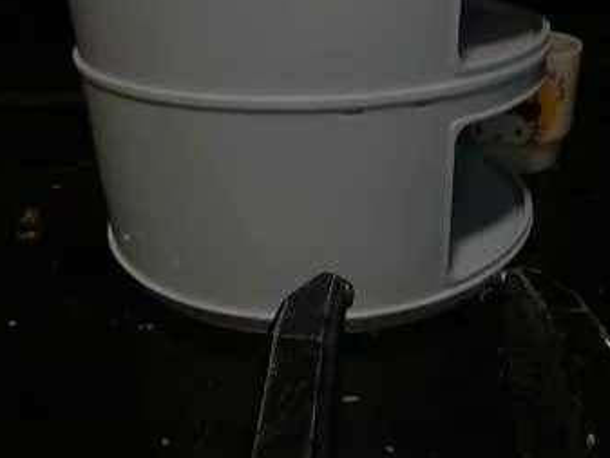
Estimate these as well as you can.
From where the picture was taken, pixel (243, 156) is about 0.30 meters away.
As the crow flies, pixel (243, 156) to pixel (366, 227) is 0.06 meters.
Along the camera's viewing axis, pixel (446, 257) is 0.33 meters out.
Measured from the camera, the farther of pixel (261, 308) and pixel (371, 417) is pixel (261, 308).
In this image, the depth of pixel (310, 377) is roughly 0.08 meters.
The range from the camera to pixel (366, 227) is 0.31 meters.
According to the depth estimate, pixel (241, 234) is 0.32 meters from the camera.
